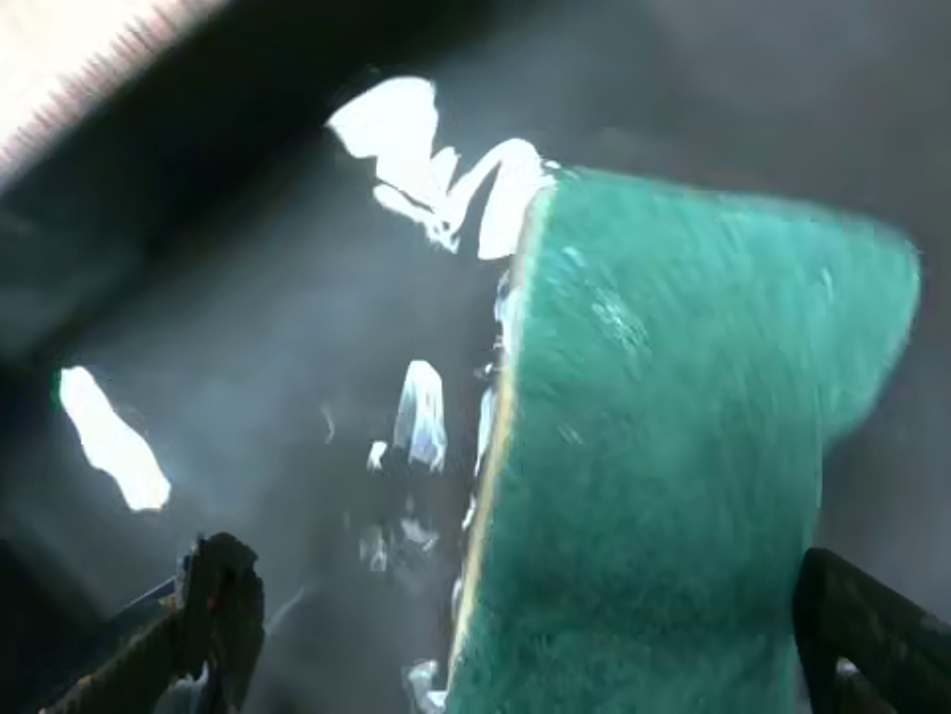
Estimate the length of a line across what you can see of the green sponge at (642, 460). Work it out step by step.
Actual size ≈ 4.7 cm
Edge pixels: (494, 437), (821, 488)
Size in pixels = sqrt((821 - 494)^2 + (488 - 437)^2) = 331 px
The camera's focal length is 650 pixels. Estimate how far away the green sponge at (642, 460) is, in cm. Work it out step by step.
Depth = focal length * actual size / size in pixels = 650 * 4.7 / 331 = 9.2 cm
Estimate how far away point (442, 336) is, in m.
0.121
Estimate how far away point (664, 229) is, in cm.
8.8
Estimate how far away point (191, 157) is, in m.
0.109
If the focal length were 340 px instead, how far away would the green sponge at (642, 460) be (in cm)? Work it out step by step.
Depth = focal length * actual size / size in pixels = 340 * 4.7 / 331 = 4.8 cm
